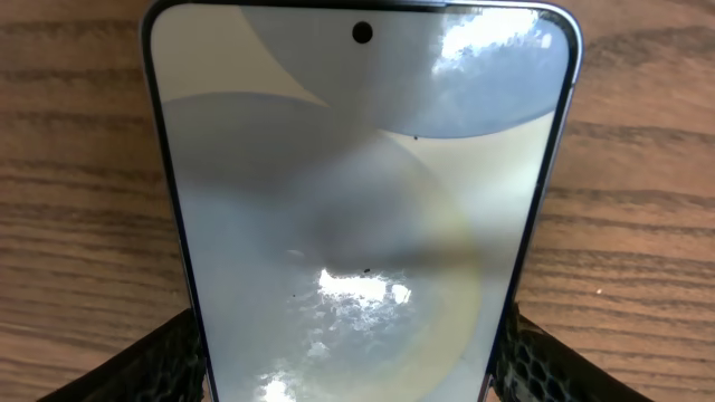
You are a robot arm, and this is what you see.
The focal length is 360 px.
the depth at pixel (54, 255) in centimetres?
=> 9.2 cm
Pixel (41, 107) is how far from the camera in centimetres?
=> 7.6 cm
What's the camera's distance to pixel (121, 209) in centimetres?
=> 8.7 cm
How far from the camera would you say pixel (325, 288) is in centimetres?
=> 8.1 cm
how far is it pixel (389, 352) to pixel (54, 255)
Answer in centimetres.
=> 8.9 cm
